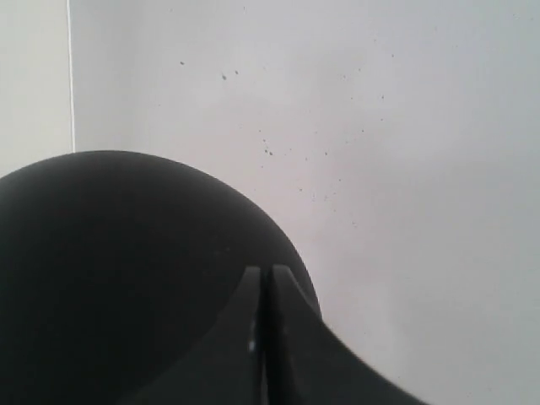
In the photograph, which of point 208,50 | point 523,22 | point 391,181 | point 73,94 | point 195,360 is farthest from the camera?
point 73,94

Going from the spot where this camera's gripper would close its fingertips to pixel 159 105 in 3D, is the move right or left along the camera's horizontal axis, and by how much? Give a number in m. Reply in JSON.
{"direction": "left", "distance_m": 0.189}

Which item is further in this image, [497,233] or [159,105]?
[159,105]

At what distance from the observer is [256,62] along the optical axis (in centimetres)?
57.6

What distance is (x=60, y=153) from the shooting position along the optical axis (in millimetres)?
951

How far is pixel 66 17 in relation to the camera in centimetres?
83.4

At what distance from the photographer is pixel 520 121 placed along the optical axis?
0.415 m

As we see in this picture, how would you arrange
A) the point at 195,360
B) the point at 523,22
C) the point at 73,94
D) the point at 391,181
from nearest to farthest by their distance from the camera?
the point at 195,360 < the point at 523,22 < the point at 391,181 < the point at 73,94

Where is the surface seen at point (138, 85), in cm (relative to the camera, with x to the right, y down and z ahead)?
(-23.0, -17.5, 74.0)

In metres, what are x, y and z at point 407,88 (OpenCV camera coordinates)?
(0.155, -0.108, 0.467)

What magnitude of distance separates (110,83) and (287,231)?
1.452ft

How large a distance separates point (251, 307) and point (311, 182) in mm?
494

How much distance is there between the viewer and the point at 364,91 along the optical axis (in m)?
0.496

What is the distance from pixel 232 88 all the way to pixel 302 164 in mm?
156

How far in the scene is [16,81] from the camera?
815mm

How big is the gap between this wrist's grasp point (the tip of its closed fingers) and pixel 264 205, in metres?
0.524

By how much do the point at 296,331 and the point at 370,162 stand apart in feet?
1.499

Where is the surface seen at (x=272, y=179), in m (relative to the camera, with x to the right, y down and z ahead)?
(0.006, -0.008, 0.620)

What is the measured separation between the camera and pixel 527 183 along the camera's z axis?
1.406ft

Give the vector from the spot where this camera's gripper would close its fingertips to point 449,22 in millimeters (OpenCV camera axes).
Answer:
(183, -196, 305)

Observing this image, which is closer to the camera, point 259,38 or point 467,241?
point 467,241

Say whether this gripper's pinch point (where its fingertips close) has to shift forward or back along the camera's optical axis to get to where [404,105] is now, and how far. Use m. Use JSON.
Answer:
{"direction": "forward", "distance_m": 0.354}

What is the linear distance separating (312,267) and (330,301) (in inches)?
2.23

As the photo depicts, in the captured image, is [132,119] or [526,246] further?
[132,119]

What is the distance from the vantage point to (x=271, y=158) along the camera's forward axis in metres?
0.610

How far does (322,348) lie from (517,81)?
0.423m

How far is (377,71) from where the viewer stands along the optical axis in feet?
1.578
